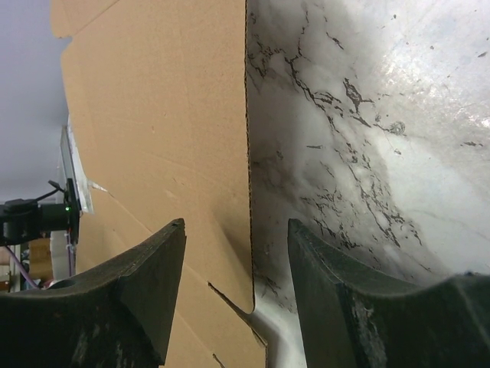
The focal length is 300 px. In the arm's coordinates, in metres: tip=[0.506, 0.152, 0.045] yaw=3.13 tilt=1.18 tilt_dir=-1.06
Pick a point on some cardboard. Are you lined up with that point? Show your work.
Cardboard: at (154, 69)
Where the gripper would land if it went straight down: (244, 224)
Error right in the image ≈ -0.069 m
Error up in the image ≈ 0.101 m
Image right, in the arm's axes = (cos(yaw), sin(yaw)) = (cos(3.13), sin(3.13)) = (-1.000, 0.012)
Image up, in the arm's axes = (-sin(yaw), cos(yaw)) = (-0.012, -1.000)
Move = error right × image right + error up × image up = -0.069 × (-1.000, 0.012) + 0.101 × (-0.012, -1.000) = (0.068, -0.102) m
Goal = tip + move = (0.506, 0.152) + (0.068, -0.102) = (0.574, 0.050) m
Length of the move = √(0.068² + (-0.102)²) = 0.123 m
Lined up (within 0.02 m)? 0.123 ≥ 0.02, so no
